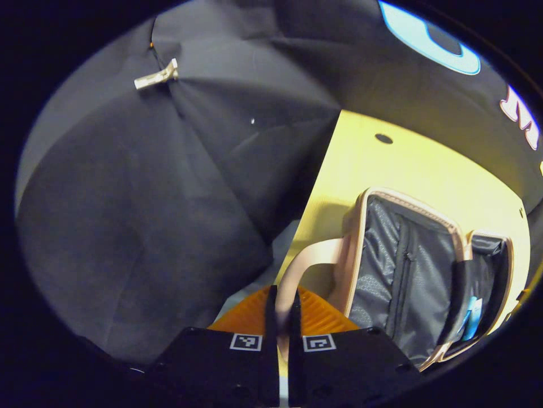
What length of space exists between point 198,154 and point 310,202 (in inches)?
11.60

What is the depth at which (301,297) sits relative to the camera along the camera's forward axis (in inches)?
4.34

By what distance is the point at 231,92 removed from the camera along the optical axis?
0.39 m

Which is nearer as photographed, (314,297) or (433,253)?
(314,297)

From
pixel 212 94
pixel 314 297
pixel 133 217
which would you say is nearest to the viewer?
pixel 314 297

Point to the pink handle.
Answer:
(303, 263)

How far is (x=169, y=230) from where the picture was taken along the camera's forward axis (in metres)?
0.38

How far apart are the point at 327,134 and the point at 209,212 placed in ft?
1.72

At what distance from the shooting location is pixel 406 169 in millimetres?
353

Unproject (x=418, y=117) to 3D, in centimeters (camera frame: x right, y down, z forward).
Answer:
(43.9, -31.1, 36.1)

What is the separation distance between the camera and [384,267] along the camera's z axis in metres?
0.17

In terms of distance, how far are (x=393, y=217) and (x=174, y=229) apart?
438 mm

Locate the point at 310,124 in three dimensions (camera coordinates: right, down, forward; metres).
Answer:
(0.129, -0.317, 0.577)

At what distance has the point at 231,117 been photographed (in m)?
0.44

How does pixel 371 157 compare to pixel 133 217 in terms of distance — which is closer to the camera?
pixel 133 217

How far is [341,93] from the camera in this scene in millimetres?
442

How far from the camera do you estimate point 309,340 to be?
0.06 meters

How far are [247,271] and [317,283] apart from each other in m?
0.57
